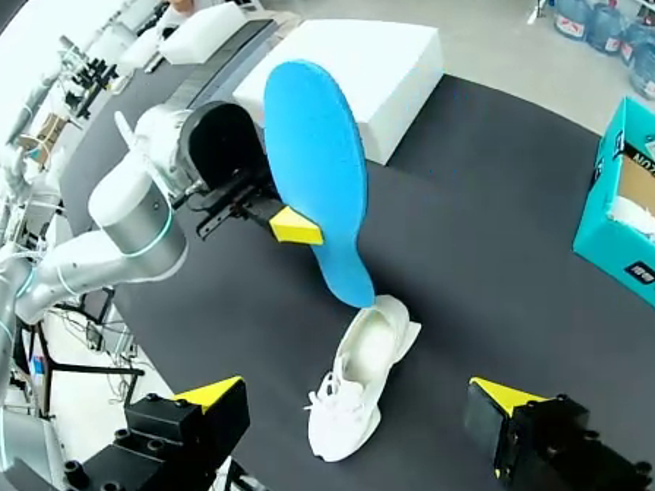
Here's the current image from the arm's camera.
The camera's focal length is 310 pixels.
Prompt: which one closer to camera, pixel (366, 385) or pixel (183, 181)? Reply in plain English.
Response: Going with pixel (183, 181).

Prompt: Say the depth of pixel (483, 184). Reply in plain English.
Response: Its depth is about 505 millimeters.

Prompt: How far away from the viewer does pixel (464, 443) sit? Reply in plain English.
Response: Somewhere near 377 millimeters.

